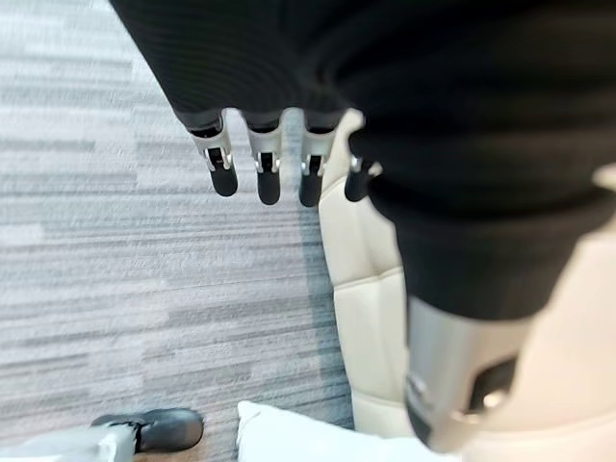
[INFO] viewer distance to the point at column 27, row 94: 22.9 in.
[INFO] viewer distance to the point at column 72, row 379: 20.3 in.
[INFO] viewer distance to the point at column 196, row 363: 22.3 in.
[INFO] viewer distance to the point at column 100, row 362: 21.0 in.
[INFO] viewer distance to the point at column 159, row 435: 19.6 in.
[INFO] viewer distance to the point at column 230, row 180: 7.1 in.
